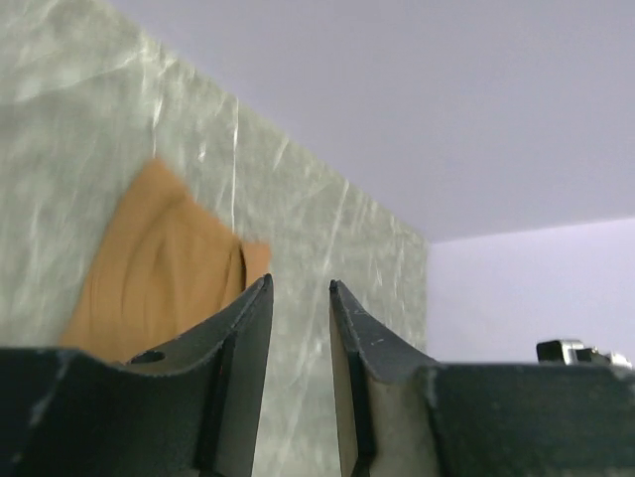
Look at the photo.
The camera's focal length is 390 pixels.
Nearer to camera: the surface at (376, 84), or the surface at (113, 225)? Use a full sentence.
Answer: In the comparison between the surface at (376, 84) and the surface at (113, 225), the closer to the camera is the surface at (113, 225).
How far away from the viewer does the surface at (249, 299) sit? [inches] Use a full sentence.
Answer: The surface at (249, 299) lies at roughly 4.6 in from the camera.
Estimate the camera's range to the surface at (451, 266). [inches] Use a full sentence.
Answer: The surface at (451, 266) lies at roughly 34.2 in from the camera.
Find the depth of the surface at (61, 273). [inches] Use a full sentence.
Answer: The surface at (61, 273) lies at roughly 11.8 in from the camera.
